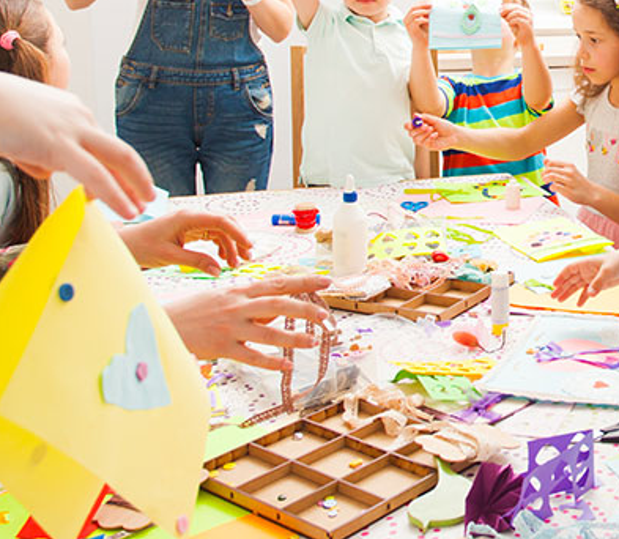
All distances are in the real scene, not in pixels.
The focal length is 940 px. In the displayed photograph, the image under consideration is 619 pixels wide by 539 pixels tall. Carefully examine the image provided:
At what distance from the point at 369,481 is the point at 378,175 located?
55.2 inches

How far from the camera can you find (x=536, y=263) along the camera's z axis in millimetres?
1681

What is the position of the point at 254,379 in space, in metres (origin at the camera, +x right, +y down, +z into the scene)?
(-0.07, 0.15, 1.28)

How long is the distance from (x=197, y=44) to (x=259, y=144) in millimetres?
281

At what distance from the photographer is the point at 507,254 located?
1.74 meters

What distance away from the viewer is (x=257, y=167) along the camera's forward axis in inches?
92.6

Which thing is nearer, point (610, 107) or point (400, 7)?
point (610, 107)

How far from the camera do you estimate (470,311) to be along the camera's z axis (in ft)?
4.93

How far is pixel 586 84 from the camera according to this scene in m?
2.33

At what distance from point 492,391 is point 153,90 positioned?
1.35 m

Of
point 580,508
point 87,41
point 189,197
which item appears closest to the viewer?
point 580,508

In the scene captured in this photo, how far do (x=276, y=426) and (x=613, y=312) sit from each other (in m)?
0.61

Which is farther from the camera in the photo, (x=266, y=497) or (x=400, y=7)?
(x=400, y=7)

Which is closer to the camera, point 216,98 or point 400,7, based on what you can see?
point 216,98

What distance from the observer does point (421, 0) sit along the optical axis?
3684 millimetres

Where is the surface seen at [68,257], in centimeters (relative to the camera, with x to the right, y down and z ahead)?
(-14, -1, 57)

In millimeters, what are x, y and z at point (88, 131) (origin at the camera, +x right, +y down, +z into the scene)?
(-121, -76, 517)

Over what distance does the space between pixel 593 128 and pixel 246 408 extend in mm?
1481

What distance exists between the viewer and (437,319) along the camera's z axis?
146cm

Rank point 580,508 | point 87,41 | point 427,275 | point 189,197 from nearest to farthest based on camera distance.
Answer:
point 580,508
point 427,275
point 189,197
point 87,41

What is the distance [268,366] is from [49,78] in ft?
2.82

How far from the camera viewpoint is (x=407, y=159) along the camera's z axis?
7.83 ft

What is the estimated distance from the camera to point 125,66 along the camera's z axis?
229 cm
